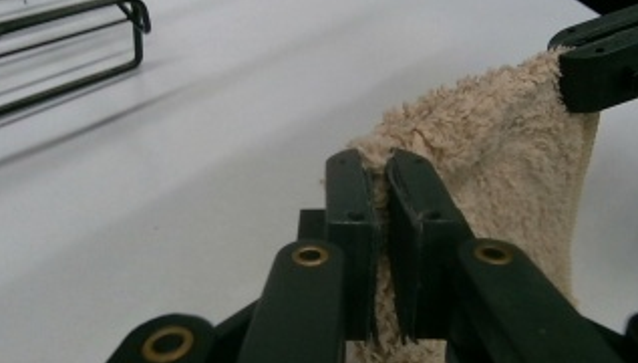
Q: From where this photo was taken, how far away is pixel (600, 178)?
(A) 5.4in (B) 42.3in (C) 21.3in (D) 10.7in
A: D
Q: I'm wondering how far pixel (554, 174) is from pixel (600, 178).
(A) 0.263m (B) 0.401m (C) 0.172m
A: C
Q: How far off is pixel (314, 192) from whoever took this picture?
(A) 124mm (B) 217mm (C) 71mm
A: B
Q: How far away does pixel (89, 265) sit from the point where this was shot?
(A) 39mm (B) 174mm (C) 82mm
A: B
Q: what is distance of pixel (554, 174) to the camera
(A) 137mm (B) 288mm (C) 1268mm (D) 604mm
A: A
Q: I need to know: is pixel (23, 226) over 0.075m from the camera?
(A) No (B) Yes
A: B
